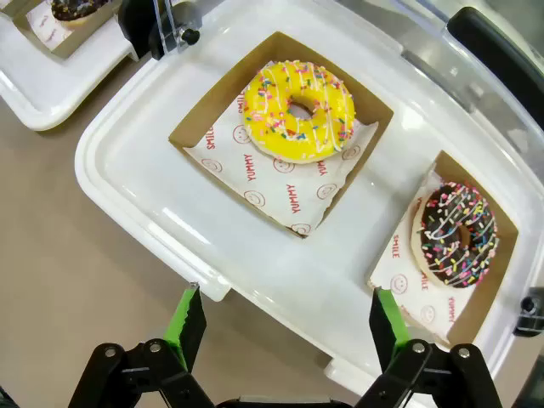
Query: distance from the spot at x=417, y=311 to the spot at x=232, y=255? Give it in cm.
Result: 17.2
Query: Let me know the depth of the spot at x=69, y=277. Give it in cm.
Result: 22.6
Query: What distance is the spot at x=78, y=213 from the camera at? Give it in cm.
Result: 23.6
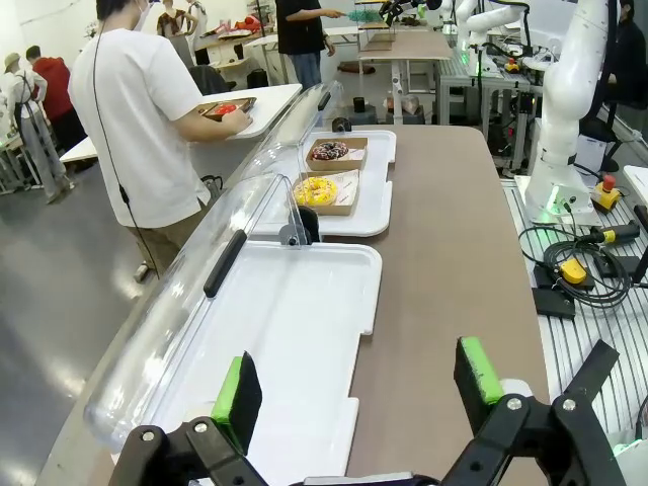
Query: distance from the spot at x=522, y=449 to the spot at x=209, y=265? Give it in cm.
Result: 34.9
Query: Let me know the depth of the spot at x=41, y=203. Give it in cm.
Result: 323.4
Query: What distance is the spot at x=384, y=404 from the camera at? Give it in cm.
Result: 43.4
